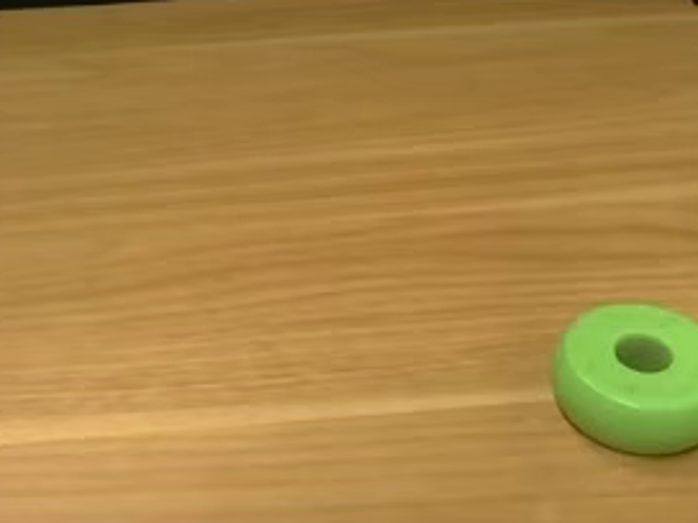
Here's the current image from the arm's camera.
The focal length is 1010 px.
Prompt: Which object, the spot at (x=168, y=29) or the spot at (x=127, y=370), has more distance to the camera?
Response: The spot at (x=168, y=29).

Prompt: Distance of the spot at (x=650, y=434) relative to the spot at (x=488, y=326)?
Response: Roughly 7.3 cm.

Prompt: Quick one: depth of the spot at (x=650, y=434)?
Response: Roughly 29.0 cm.

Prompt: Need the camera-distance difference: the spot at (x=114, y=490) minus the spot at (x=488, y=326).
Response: Roughly -5.5 cm.

